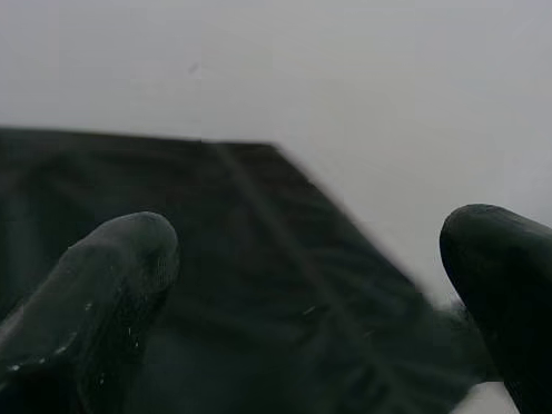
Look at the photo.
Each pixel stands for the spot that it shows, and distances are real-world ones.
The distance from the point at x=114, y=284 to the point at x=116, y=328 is 0.7 cm.
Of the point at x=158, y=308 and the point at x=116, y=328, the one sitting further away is the point at x=158, y=308.
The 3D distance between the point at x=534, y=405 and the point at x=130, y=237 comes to 7.1 cm.
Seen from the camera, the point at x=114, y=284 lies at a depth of 6.7 cm.
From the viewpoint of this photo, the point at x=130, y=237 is 8.0 cm away.
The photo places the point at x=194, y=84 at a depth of 51.1 cm.
